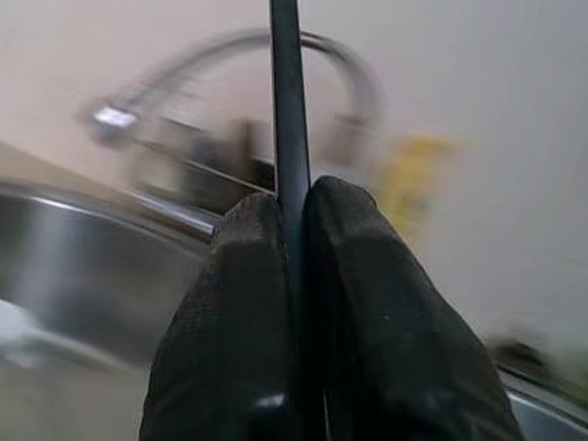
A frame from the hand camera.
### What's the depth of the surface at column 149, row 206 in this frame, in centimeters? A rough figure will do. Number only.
66

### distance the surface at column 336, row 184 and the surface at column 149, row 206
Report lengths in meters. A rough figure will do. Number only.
0.60

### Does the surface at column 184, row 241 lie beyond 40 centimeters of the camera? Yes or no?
yes

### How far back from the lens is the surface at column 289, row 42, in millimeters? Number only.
106

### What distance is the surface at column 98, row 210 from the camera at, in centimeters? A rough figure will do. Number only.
64

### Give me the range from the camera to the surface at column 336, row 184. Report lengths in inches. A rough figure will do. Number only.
4

